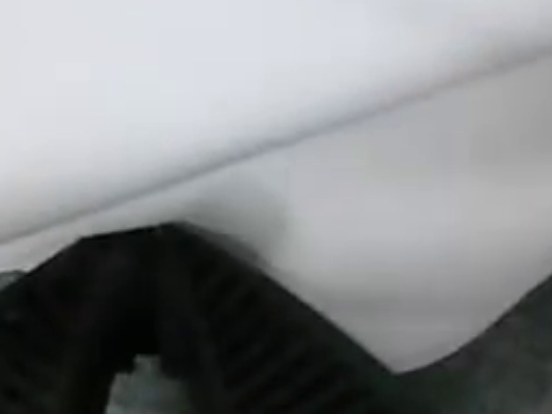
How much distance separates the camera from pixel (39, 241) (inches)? I'd say 4.9 inches.
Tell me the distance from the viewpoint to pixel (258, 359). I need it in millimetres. Close to 100 millimetres.
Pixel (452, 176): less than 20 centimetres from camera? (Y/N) Y
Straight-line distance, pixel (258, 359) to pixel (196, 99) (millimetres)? They're about 31 millimetres apart.
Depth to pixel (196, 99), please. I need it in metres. 0.113 metres or so.
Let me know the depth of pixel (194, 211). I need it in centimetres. 12.5 centimetres, roughly.
